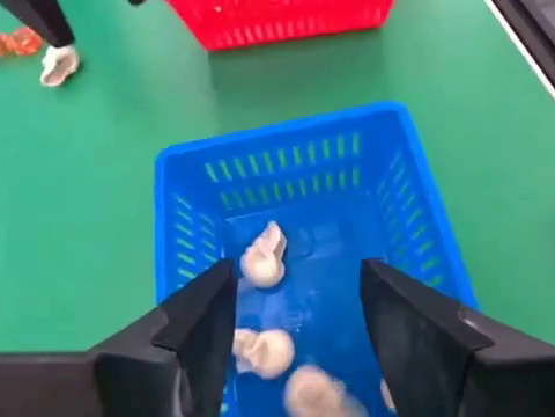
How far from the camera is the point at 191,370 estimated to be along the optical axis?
0.209 feet

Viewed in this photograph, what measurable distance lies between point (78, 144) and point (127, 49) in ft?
0.275

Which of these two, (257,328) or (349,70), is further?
(349,70)

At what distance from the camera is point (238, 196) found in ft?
0.639

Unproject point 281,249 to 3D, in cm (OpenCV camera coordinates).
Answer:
(0.2, 2.1, 18.8)

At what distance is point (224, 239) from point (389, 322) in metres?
0.128

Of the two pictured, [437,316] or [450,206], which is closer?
[437,316]

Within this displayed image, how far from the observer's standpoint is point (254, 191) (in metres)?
0.194

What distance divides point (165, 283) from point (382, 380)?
99 millimetres

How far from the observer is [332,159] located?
0.596 ft

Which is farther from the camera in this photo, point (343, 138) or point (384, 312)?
point (343, 138)

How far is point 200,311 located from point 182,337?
10 millimetres

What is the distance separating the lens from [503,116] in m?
0.208

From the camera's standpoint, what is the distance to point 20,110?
264 millimetres

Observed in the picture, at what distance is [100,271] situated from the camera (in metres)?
0.205

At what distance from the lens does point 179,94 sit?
0.825ft

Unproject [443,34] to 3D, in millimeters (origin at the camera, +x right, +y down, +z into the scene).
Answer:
(105, -110, 241)

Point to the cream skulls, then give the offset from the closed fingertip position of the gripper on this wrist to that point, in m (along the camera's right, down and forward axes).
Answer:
(263, 257), offset (-0.013, 0.003, 0.069)
